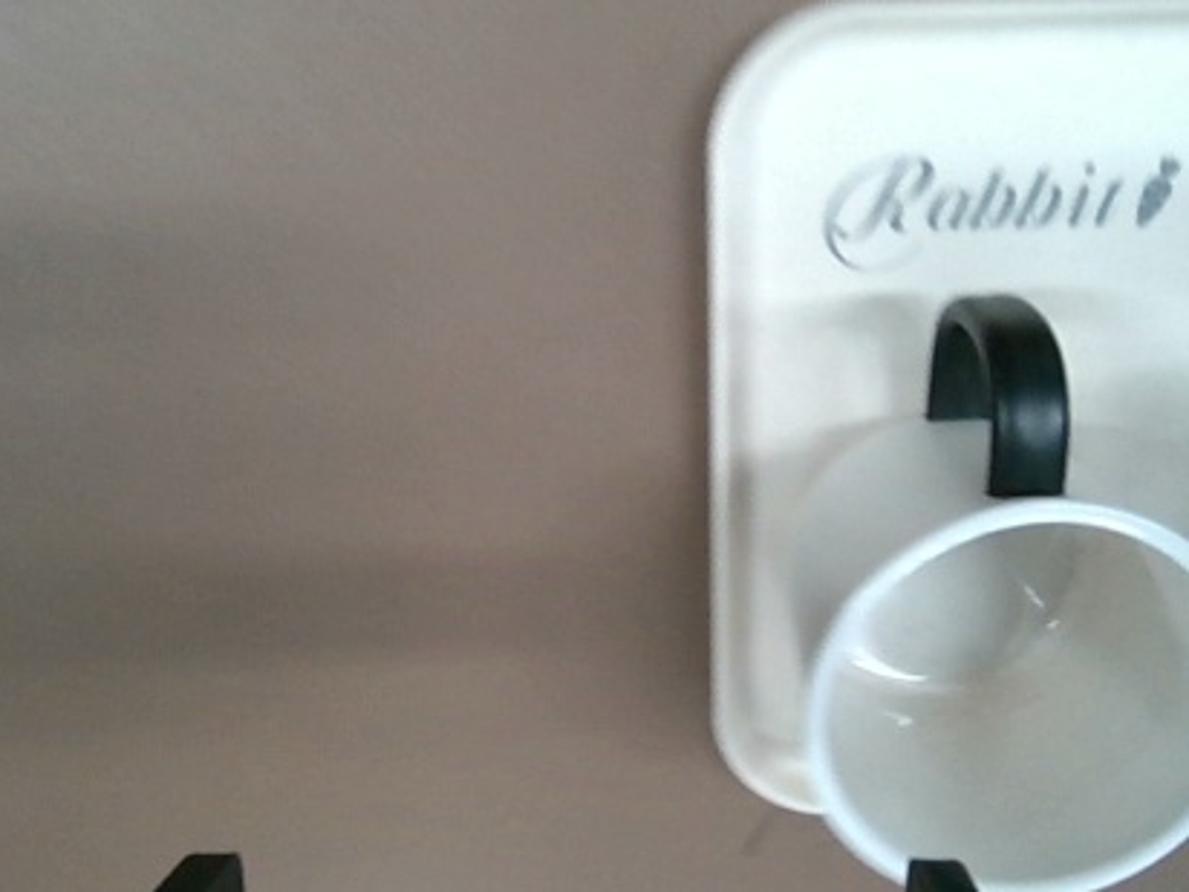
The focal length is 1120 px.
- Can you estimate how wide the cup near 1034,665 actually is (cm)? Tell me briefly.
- The cup near 1034,665 is roughly 8.2 cm across.
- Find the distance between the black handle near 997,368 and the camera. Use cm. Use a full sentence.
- In camera coordinates, the black handle near 997,368 has a depth of 22.5 cm.
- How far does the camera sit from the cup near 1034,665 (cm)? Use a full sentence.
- The cup near 1034,665 appears at a camera distance of 30.9 cm.
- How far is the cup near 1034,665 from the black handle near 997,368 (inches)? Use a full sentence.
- Taking depth into account, the cup near 1034,665 and the black handle near 997,368 are 4.6 in apart.
